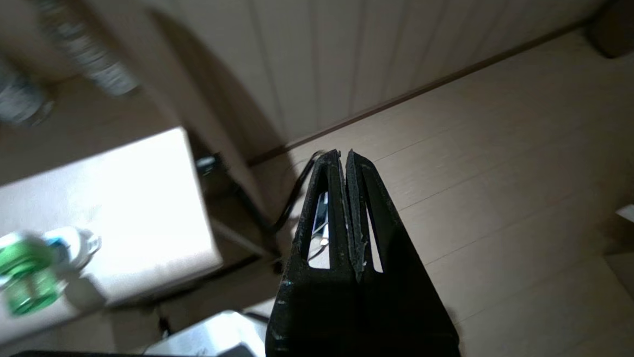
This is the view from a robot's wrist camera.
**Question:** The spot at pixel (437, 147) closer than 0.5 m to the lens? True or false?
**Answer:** false

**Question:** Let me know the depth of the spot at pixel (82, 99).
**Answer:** 0.6 m

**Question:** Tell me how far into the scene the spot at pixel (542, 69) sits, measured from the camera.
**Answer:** 1.4 m

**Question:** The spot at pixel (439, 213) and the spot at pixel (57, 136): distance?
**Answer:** 1.1 m

